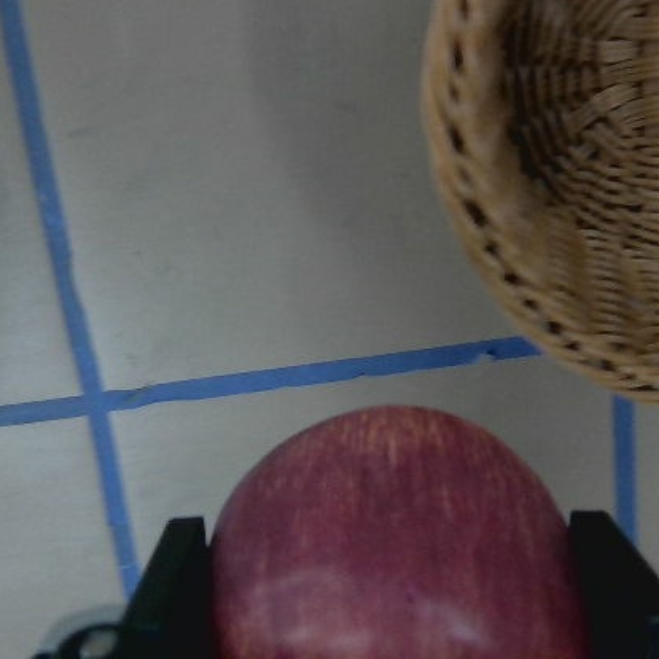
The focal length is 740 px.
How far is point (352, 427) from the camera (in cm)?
16.3
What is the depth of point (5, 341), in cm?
32.9
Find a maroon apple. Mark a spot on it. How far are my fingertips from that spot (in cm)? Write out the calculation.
Where the fingertips would meet: pixel (384, 543), depth ≈ 16.0 cm
Maroon apple: pixel (392, 535), depth ≈ 13.5 cm
Forward = object depth − fingertip depth = 13.5 − 16.0 = -2.5 cm
Right of the fingertips ≈ 0.0 cm
Down from the fingertips ≈ -1.0 cm
Total distance = √(forward² + right² + down²) = √((-2.5)² + 0.0² + (-1.0)²) = 2.7 cm
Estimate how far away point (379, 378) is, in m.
0.333
